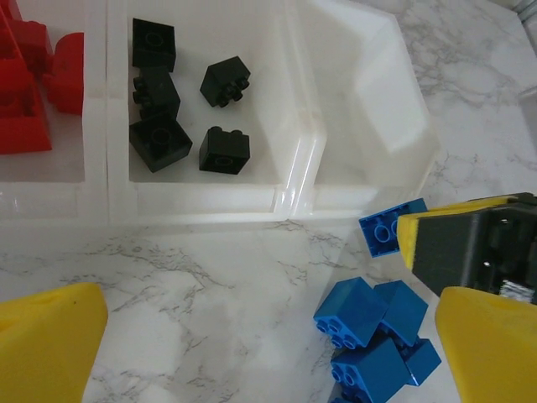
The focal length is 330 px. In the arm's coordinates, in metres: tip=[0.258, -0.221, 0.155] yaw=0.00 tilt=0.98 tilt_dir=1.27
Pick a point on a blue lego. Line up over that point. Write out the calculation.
Blue lego: at (375, 369)
Going straight down, the gripper lands at: (181, 321)
Offset right in the picture ≈ 0.129 m
Offset up in the picture ≈ -0.029 m
Picture right, in the arm's axes = (cos(yaw), sin(yaw)) = (cos(0.00), sin(0.00)) = (1.000, 0.000)
Picture up, in the arm's axes = (-sin(yaw), cos(yaw)) = (0.000, 1.000)
Move = offset right × picture right + offset up × picture up = 0.129 × (1.000, 0.000) + (-0.029) × (0.000, 1.000) = (0.129, -0.029) m
New position = tip + move = (0.258, -0.221) + (0.129, -0.029) = (0.387, -0.250) m
Distance to move = √(0.129² + (-0.029)²) = 0.132 m
Lined up before the move (within 0.02 m)? 0.132 ≥ 0.02, so no
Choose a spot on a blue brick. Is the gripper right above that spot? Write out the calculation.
Blue brick: at (351, 312)
Going straight down, the gripper lands at: (181, 321)
Offset right in the picture ≈ 0.113 m
Offset up in the picture ≈ 0.008 m
Picture right, in the arm's axes = (cos(yaw), sin(yaw)) = (cos(0.00), sin(0.00)) = (1.000, 0.000)
Picture up, in the arm's axes = (-sin(yaw), cos(yaw)) = (0.000, 1.000)
Move = offset right × picture right + offset up × picture up = 0.113 × (1.000, 0.000) + 0.008 × (0.000, 1.000) = (0.113, 0.008) m
New position = tip + move = (0.258, -0.221) + (0.113, 0.008) = (0.371, -0.213) m
Distance to move = √(0.113² + 0.008²) = 0.113 m
Lined up (within 0.02 m)? 0.113 ≥ 0.02, so no
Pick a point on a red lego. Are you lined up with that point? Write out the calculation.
Red lego: at (64, 81)
Going straight down, the gripper lands at: (181, 321)
Offset right in the picture ≈ -0.097 m
Offset up in the picture ≈ 0.140 m
Picture right, in the arm's axes = (cos(yaw), sin(yaw)) = (cos(0.00), sin(0.00)) = (1.000, 0.000)
Picture up, in the arm's axes = (-sin(yaw), cos(yaw)) = (0.000, 1.000)
Move = offset right × picture right + offset up × picture up = -0.097 × (1.000, 0.000) + 0.140 × (0.000, 1.000) = (-0.097, 0.140) m
New position = tip + move = (0.258, -0.221) + (-0.097, 0.140) = (0.161, -0.081) m
Distance to move = √((-0.097)² + 0.140²) = 0.170 m
Lined up (within 0.02 m)? 0.170 ≥ 0.02, so no
